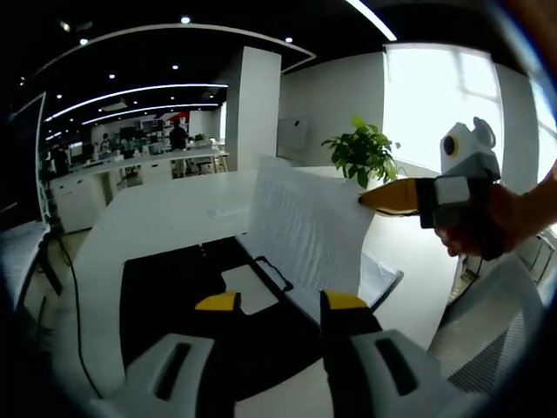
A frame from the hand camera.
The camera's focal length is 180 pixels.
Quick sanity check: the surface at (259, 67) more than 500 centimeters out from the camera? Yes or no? No.
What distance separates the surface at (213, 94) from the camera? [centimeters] Around 531.4 centimeters.
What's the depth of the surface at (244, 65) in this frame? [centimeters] Around 219.5 centimeters.
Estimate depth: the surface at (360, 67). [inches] Around 81.3 inches.
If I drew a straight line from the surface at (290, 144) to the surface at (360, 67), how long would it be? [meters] Around 2.032 meters.
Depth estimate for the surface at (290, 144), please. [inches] Around 136.1 inches.
